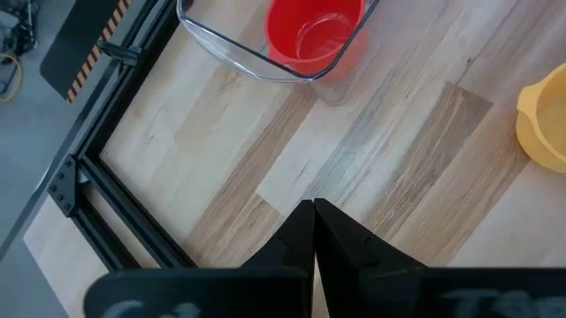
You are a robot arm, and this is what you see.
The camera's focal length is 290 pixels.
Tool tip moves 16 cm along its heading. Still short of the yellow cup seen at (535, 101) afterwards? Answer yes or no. no
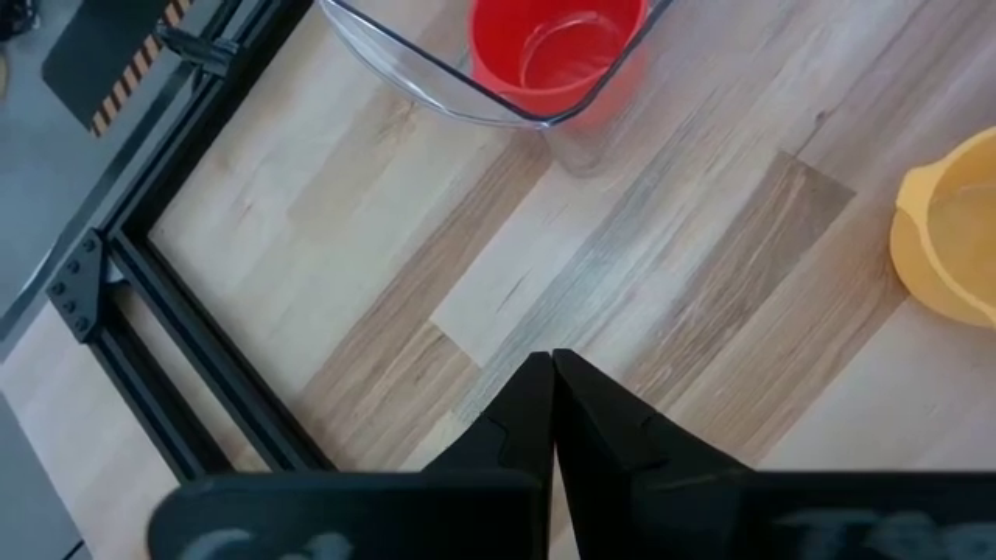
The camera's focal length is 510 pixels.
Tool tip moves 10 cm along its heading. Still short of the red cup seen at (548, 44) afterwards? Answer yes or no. yes
